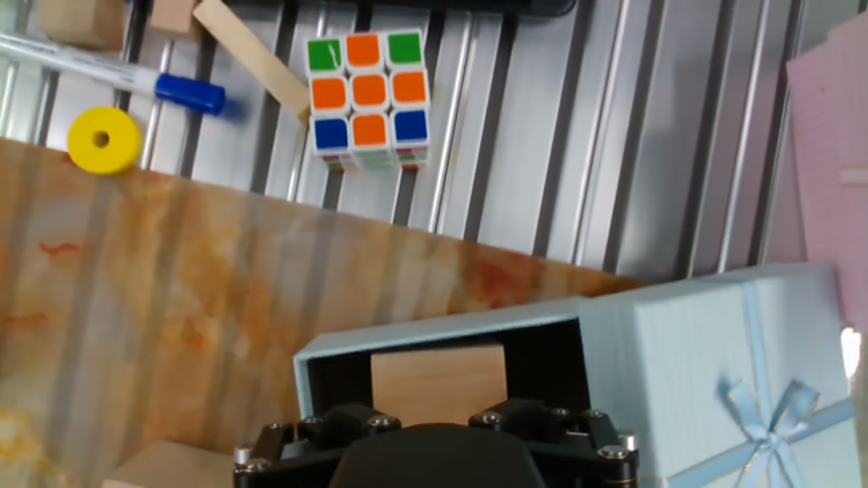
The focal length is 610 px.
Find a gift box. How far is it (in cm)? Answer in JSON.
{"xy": [715, 361], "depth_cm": 26.2}
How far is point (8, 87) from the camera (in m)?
0.33
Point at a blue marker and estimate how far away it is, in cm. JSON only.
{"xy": [194, 94], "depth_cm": 31.7}
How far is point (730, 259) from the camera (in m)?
0.35
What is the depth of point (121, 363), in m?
0.33
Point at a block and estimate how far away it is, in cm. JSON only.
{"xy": [436, 385], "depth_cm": 27.5}
